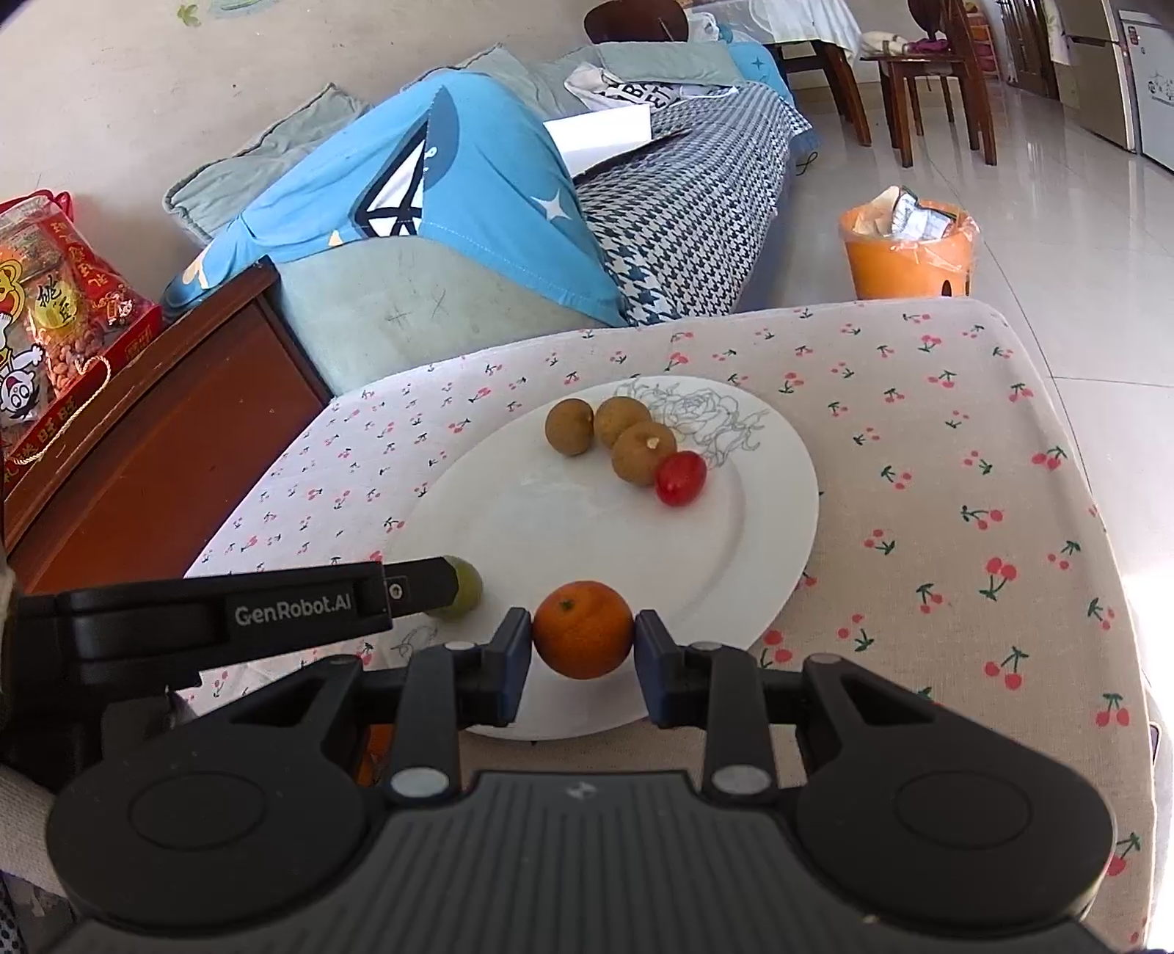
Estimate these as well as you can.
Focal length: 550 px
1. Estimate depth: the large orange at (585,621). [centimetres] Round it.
13 centimetres
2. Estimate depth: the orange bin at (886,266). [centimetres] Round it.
56 centimetres
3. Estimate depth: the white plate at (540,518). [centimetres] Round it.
26 centimetres
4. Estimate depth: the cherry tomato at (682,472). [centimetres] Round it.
22 centimetres
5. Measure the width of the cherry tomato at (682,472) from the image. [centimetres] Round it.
2 centimetres
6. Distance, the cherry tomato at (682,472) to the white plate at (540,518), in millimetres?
75 millimetres
